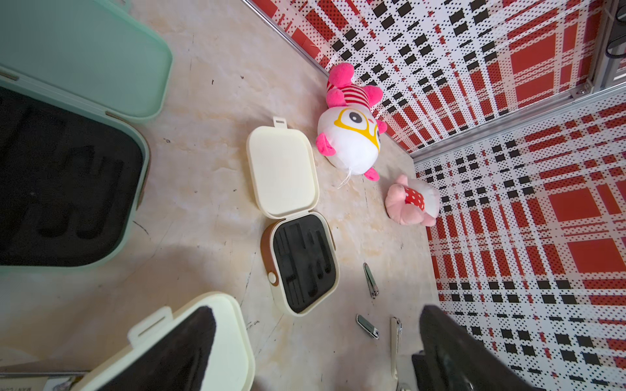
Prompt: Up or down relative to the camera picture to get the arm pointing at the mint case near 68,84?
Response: Up

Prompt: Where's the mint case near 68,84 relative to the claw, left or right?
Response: Left

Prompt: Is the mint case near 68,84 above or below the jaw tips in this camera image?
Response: Above

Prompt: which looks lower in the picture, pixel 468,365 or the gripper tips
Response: Pixel 468,365

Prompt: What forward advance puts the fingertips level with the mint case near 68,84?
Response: Approximately 11 centimeters

